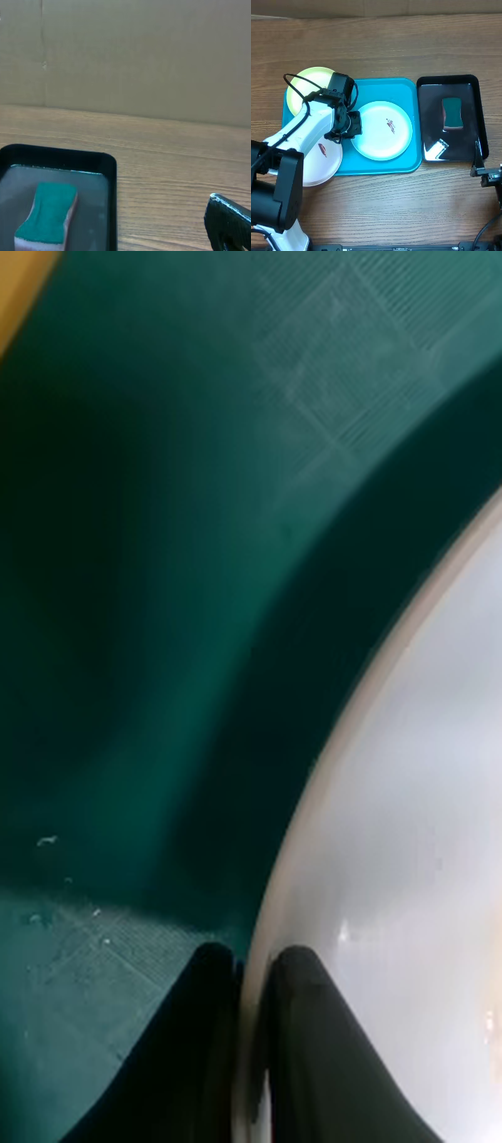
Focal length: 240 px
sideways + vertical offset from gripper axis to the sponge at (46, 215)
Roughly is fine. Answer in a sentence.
The horizontal and vertical correction to target the sponge at (46, 215) is 0.05 m to the left and 0.15 m down.
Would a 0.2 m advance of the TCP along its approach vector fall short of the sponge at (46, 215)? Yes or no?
no
